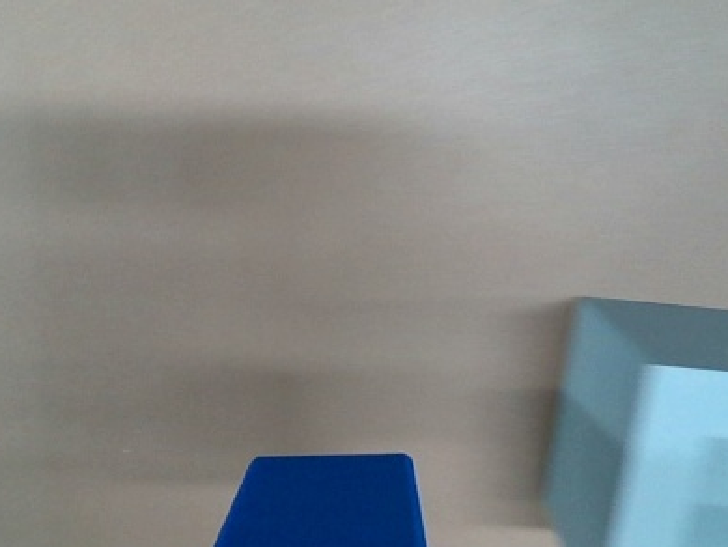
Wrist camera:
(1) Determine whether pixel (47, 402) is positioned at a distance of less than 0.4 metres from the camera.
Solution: yes
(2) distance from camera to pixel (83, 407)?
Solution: ~0.292 metres
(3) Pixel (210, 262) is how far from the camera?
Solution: ~0.277 metres
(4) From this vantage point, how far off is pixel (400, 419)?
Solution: ~0.289 metres
